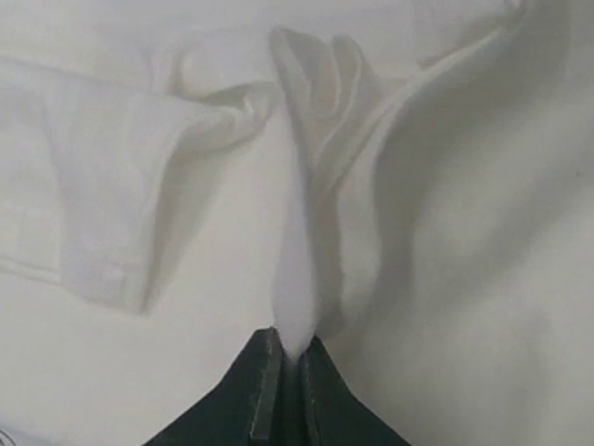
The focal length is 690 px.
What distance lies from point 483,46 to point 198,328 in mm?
118

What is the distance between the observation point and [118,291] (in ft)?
0.74

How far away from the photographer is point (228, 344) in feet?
0.69

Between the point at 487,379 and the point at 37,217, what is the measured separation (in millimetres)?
160

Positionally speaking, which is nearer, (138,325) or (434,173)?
(434,173)

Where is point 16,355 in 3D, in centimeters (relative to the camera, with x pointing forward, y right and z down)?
(24.7, -10.1, 4.8)

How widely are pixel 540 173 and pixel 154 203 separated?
0.375 feet

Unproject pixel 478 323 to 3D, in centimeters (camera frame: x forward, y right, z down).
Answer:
(17.8, 4.7, 2.6)

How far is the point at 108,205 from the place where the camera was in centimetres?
22.3

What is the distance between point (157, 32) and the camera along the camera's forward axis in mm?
237

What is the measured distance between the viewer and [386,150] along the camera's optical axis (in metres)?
0.18

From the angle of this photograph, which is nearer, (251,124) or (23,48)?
(251,124)

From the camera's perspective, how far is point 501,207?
0.18 m

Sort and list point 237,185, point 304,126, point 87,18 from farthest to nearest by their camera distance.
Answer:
point 87,18, point 237,185, point 304,126

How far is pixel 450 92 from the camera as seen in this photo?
0.596 ft

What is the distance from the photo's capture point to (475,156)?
18.3cm

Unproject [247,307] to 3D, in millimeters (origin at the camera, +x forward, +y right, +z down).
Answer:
(210, -15, 26)

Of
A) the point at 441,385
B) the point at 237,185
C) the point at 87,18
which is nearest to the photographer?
the point at 441,385

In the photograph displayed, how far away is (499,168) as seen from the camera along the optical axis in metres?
0.18

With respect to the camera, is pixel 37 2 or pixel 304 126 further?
pixel 37 2

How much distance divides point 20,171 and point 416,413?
158 millimetres

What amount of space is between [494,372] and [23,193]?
0.554 feet

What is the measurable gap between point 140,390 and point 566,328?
0.13m
